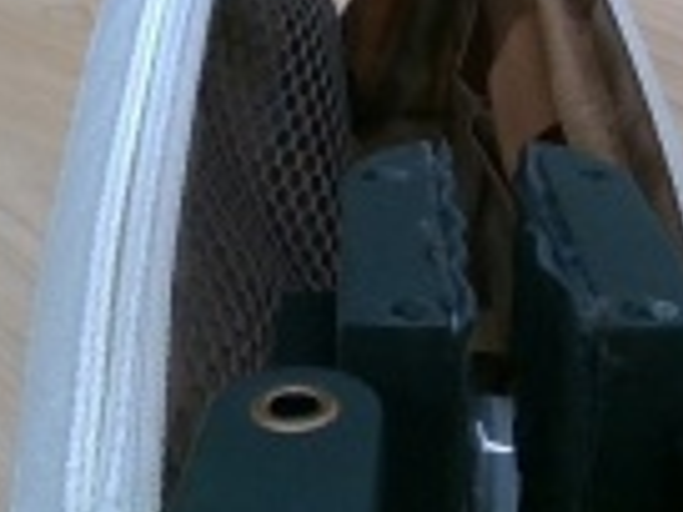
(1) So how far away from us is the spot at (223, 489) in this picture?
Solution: 6.4 centimetres
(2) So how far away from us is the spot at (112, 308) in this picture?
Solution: 12.2 centimetres
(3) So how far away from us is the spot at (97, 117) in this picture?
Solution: 15.1 centimetres
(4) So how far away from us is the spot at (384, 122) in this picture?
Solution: 27.9 centimetres
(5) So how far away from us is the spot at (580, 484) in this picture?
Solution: 7.8 centimetres
